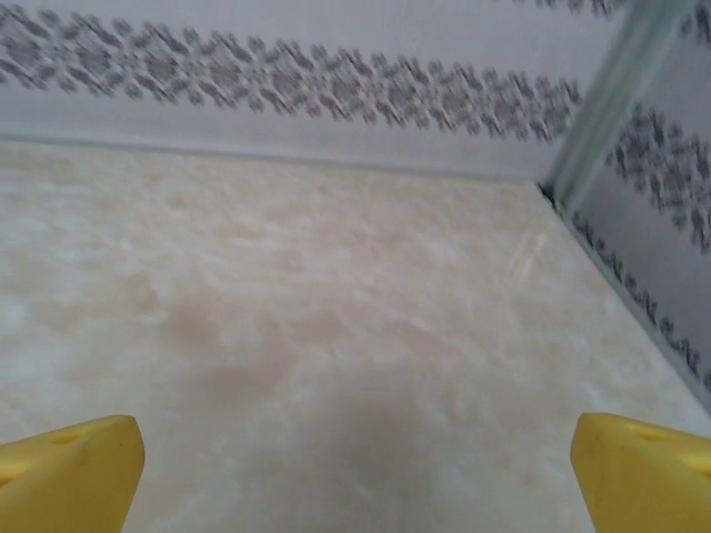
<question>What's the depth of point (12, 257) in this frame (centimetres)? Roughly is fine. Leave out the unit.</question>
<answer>30</answer>
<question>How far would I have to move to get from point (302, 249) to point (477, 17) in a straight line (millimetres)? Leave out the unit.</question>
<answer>283</answer>
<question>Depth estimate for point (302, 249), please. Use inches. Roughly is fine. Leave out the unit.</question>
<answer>14</answer>
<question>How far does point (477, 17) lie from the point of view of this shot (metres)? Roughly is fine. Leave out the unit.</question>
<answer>0.41</answer>
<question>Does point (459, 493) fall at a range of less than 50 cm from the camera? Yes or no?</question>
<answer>Yes.</answer>
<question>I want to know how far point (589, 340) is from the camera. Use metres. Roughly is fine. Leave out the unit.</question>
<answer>0.32</answer>
